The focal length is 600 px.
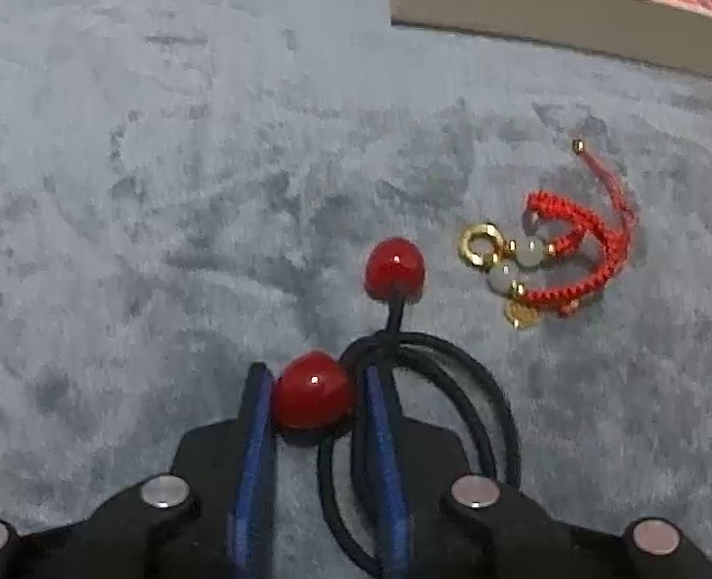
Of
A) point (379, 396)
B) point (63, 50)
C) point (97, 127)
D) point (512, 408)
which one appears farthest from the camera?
point (63, 50)

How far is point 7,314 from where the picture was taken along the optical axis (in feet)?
0.46

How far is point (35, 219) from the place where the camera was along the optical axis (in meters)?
0.16

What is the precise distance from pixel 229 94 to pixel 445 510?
0.17m

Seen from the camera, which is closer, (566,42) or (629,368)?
(629,368)

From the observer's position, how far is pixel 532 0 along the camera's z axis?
0.724ft

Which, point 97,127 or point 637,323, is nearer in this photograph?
point 637,323

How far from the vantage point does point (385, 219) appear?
167 mm

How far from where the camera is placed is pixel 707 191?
18.3cm

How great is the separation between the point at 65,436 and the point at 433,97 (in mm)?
161

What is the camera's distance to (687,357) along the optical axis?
0.468 feet

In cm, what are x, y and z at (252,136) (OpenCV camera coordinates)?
(-3.3, -4.9, 18.5)

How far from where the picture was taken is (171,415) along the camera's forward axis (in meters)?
0.13

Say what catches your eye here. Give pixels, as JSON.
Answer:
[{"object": "black hair tie", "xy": [413, 421]}]

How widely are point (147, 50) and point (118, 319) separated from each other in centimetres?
12.9

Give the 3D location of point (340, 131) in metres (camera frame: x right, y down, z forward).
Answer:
(-0.005, -0.051, 0.189)

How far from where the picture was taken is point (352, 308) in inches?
5.85

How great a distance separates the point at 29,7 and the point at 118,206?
0.17 metres
